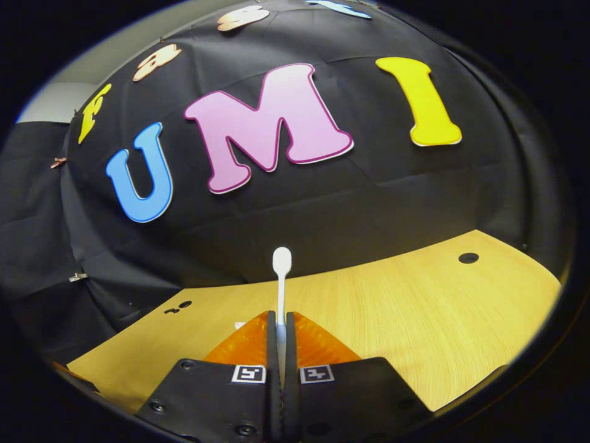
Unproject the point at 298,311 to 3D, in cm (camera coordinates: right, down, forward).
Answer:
(1.2, 21.6, 38.1)

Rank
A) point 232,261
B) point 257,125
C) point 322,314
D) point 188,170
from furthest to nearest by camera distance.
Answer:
1. point 232,261
2. point 188,170
3. point 257,125
4. point 322,314

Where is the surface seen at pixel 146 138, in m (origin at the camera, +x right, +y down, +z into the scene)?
(-0.440, -0.295, 0.424)

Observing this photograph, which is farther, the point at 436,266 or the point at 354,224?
the point at 354,224

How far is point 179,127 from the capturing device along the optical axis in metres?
0.414

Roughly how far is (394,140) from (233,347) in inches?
19.54

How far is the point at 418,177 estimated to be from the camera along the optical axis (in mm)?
407

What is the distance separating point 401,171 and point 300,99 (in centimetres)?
30.0

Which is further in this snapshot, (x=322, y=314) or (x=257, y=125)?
(x=257, y=125)

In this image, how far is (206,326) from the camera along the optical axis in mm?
393

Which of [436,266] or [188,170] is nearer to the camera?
[436,266]

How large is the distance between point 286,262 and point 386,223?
38.4 cm

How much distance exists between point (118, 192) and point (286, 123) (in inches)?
24.71

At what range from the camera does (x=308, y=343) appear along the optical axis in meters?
0.090

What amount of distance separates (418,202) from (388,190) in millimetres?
95

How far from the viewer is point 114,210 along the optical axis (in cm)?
52.5

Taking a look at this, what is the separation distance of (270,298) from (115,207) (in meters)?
0.682

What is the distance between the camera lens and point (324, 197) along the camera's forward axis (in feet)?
1.492

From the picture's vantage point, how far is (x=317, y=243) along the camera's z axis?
50.5cm

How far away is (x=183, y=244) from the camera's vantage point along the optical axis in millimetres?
555

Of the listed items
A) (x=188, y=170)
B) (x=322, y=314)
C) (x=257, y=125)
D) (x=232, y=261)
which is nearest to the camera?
(x=322, y=314)

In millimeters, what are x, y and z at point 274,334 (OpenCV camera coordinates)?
(-11, 75, 98)

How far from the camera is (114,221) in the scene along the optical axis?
1.792 feet
